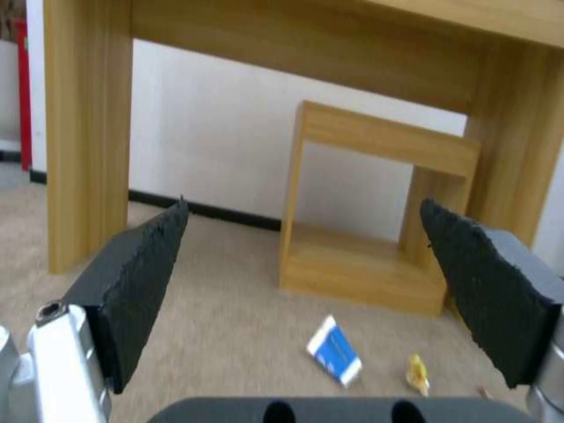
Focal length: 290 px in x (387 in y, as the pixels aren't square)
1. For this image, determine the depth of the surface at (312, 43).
106 centimeters
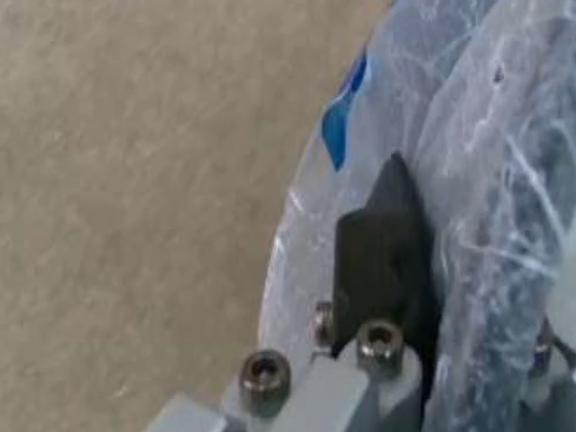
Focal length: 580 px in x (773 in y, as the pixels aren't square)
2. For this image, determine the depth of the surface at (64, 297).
43 centimeters
